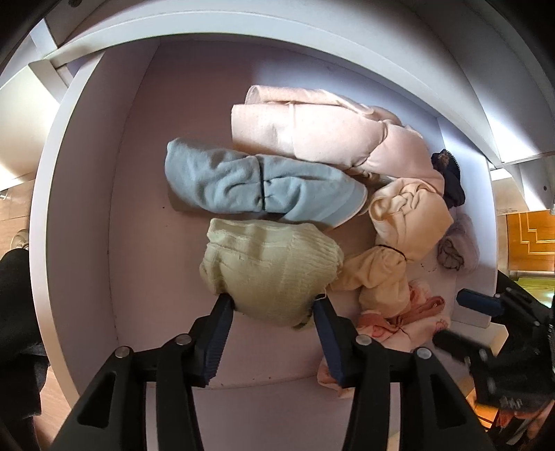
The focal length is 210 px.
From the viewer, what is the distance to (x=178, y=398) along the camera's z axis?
0.04 meters

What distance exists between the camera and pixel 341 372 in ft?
0.20

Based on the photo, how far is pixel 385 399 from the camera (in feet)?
0.14

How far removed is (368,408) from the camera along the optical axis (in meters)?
0.04

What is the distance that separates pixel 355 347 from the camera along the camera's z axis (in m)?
0.07

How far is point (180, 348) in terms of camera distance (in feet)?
0.21

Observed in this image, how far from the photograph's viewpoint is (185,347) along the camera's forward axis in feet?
0.22

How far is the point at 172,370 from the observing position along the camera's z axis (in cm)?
5.3

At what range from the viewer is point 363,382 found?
0.05 meters
